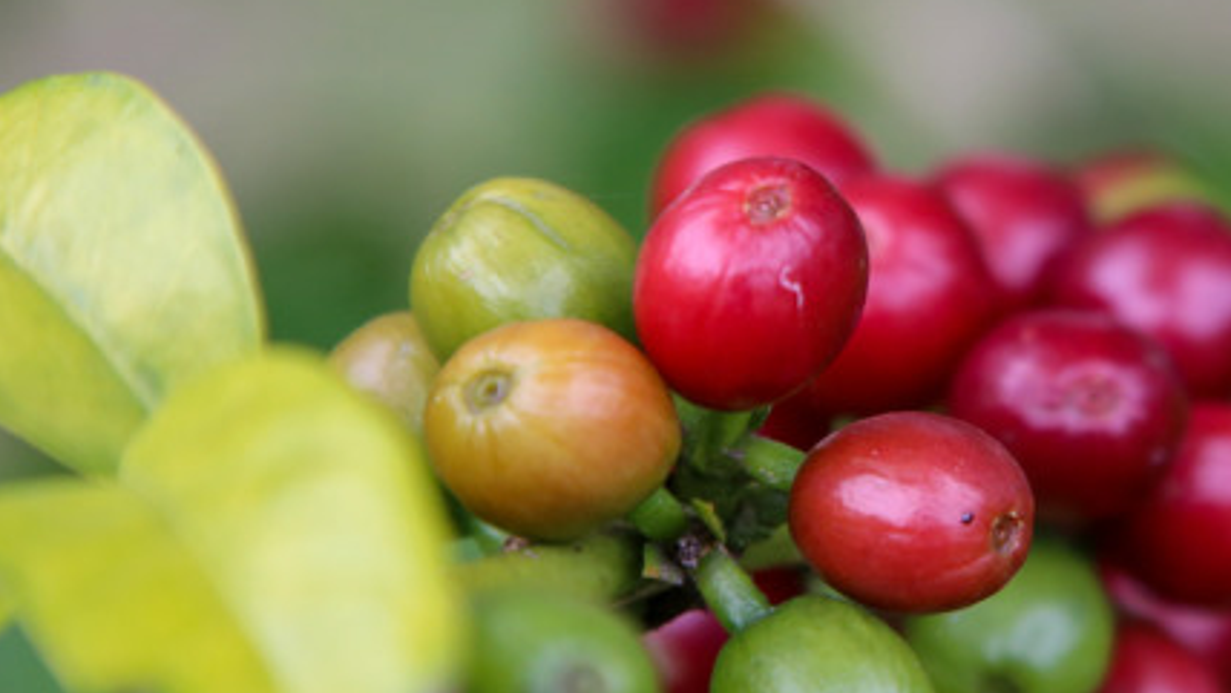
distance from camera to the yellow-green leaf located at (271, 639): 152 mm
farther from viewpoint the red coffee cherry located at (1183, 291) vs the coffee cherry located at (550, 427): The red coffee cherry
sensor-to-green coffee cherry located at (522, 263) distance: 187 mm
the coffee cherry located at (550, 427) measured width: 14 mm
